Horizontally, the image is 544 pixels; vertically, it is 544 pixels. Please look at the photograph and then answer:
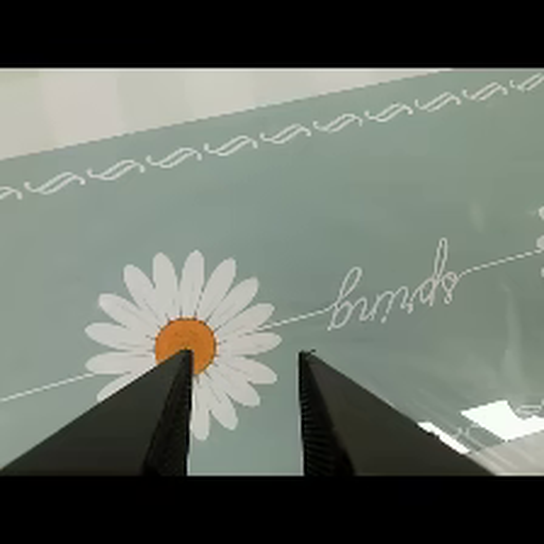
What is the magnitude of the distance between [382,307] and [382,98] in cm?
13.6

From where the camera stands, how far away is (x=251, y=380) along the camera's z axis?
37.6cm

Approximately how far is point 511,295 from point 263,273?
0.608 feet

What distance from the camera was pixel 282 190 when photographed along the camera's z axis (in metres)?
0.365

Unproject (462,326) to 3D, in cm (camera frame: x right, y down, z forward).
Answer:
(14.7, 3.2, 41.0)

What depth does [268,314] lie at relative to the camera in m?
0.373

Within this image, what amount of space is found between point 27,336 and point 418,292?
9.93 inches

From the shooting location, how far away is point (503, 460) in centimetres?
43.6

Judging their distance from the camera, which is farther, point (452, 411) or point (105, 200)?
point (452, 411)

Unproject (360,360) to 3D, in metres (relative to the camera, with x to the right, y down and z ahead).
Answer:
(0.073, 0.053, 0.394)

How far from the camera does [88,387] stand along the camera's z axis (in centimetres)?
35.0

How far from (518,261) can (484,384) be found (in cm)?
9.2

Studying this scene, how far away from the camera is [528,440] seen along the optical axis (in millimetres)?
439

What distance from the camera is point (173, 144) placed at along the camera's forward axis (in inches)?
13.59

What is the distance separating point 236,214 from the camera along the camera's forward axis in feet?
1.180

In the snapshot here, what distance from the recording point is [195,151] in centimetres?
34.9

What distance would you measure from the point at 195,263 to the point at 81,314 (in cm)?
7.4

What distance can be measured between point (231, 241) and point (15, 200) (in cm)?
12.6

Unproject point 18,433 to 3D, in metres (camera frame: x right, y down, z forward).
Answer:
(-0.139, 0.090, 0.345)

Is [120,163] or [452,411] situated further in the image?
[452,411]
